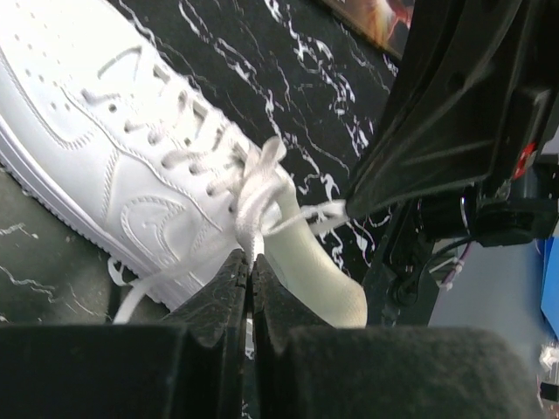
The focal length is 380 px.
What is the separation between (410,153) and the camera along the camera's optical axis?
19.5cm

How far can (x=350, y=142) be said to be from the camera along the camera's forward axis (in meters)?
0.423

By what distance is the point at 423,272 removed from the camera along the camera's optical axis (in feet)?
1.526

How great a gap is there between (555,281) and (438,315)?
1.409 ft

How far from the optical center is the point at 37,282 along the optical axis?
20.8cm

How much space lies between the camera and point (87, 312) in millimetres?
224

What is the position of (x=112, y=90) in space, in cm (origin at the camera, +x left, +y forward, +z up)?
(8.3, 18.2, 5.9)

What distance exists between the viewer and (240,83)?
0.330m

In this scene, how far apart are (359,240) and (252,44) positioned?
224mm

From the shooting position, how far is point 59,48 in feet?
0.588

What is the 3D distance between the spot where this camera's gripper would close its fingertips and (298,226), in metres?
0.081

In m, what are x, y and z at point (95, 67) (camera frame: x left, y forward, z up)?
(0.092, 0.182, 0.071)

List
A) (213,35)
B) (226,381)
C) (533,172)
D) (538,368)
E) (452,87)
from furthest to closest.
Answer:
(538,368)
(533,172)
(213,35)
(452,87)
(226,381)

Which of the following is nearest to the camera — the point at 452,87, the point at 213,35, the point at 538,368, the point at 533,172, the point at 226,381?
the point at 226,381

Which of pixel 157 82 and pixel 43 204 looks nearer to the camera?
pixel 157 82

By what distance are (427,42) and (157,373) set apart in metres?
0.192

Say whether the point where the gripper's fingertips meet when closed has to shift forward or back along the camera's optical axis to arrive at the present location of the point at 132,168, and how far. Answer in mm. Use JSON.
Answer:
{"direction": "forward", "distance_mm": 37}

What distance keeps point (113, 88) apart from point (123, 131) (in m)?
0.022

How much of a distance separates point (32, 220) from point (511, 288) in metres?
0.714

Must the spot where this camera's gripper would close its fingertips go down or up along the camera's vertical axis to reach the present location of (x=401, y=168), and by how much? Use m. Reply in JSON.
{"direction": "up", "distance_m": 0.040}

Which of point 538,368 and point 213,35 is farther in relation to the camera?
point 538,368

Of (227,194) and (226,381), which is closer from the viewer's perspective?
(226,381)

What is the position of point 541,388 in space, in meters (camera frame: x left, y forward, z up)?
(-0.468, 0.696, -0.321)

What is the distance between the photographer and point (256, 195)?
0.565ft

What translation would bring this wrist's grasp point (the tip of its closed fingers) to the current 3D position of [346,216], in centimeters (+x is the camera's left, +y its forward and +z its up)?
(-4.8, 5.8, 1.6)

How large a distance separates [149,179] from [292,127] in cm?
20.6

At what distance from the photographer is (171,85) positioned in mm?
190
